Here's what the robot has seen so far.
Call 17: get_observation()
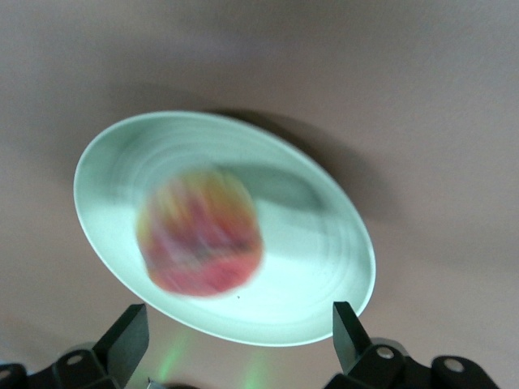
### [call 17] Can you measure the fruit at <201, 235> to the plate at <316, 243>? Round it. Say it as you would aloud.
three inches

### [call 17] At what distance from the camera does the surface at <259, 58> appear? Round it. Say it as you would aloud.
seven inches

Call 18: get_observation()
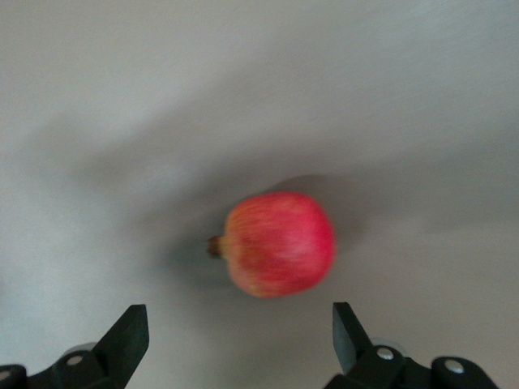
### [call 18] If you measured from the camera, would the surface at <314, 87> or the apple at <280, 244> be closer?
the apple at <280, 244>

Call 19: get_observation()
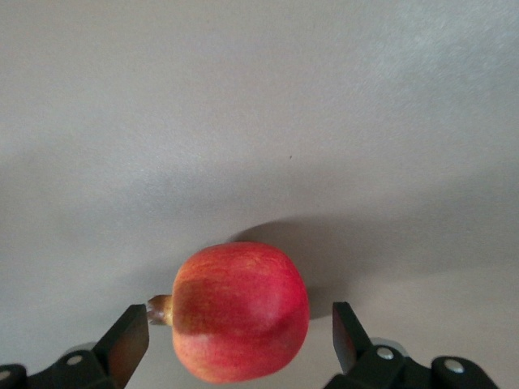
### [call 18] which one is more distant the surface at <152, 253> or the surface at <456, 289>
the surface at <152, 253>

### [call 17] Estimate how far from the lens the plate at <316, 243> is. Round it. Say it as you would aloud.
nine inches

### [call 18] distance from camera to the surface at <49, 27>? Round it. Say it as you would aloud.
ten inches

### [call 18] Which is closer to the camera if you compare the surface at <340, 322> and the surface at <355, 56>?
the surface at <340, 322>

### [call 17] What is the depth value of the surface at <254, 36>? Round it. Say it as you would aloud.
six inches

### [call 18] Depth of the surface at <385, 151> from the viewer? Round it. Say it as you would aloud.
nine inches

